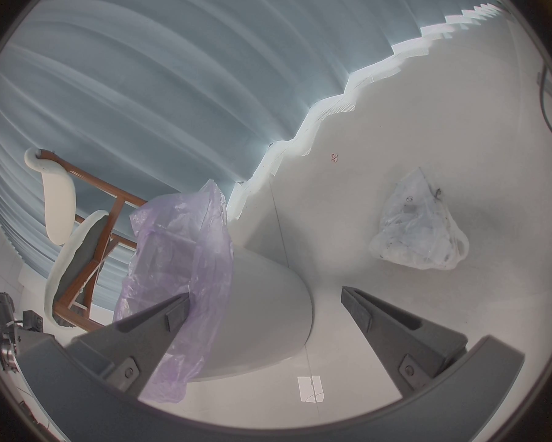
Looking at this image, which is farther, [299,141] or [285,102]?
[299,141]

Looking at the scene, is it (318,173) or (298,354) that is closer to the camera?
(298,354)

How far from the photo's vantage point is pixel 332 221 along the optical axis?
0.933ft

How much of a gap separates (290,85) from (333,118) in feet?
0.57

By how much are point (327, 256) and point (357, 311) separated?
18.9cm

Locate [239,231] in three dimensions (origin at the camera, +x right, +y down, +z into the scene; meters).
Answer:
(-0.122, 0.036, 0.522)

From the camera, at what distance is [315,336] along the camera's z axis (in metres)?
0.21

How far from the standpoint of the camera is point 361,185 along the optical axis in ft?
0.88

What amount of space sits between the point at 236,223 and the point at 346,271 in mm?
425

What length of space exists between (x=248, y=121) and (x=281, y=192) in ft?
0.90

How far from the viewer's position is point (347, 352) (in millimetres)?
168

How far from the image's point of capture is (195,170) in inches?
21.04

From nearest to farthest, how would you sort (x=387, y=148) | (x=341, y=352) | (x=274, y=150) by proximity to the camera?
(x=341, y=352)
(x=387, y=148)
(x=274, y=150)

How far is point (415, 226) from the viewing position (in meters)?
0.13

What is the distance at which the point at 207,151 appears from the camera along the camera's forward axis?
453 millimetres

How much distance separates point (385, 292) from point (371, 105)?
1.434 feet

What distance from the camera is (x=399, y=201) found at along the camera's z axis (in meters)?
0.17

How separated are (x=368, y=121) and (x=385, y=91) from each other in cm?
13.7

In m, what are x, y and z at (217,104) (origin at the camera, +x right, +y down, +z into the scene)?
(-0.183, -0.368, 0.413)

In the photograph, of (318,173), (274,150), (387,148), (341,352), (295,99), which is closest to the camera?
(341,352)

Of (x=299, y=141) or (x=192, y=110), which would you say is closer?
(x=192, y=110)

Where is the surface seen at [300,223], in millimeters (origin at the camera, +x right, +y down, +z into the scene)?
(52, 6, 341)

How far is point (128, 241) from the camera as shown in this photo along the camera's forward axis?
22.78 inches
